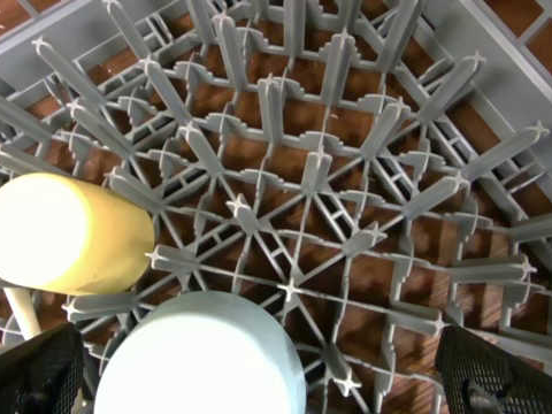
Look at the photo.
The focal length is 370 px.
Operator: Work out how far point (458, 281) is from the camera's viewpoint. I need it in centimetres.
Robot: I'd say 25.8 cm.
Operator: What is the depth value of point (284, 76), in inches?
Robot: It's roughly 11.7 in from the lens.
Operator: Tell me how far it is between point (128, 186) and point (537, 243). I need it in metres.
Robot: About 0.282 m, straight-line.
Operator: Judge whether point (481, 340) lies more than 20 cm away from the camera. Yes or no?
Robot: No
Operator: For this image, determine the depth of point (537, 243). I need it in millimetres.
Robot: It's roughly 271 mm from the lens.
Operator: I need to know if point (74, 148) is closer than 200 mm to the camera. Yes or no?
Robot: No
